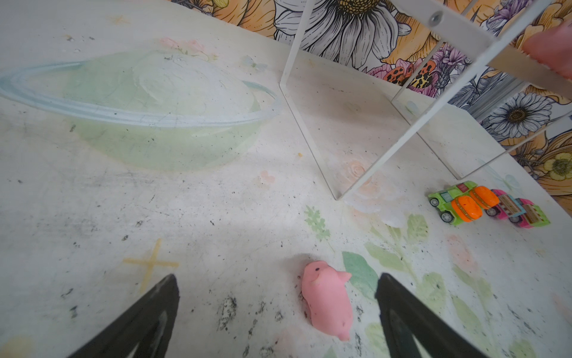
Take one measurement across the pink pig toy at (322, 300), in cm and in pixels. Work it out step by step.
Actual span: about 3.0 cm
Edges: (307, 301), (349, 300)
Apparent span = sqrt((349 - 307)^2 + (301 - 300)^2) = 42 px
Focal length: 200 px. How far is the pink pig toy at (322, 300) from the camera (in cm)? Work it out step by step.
Distance from the camera = focal length * actual span / apparent span = 200 * 3.0 / 42 = 14.3 cm
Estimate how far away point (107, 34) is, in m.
0.253
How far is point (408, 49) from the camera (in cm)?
50.4
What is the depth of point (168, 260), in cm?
14.0
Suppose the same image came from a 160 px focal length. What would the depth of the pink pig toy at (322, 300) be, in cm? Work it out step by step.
Distance from the camera = focal length * actual span / apparent span = 160 * 3.0 / 42 = 11.4 cm
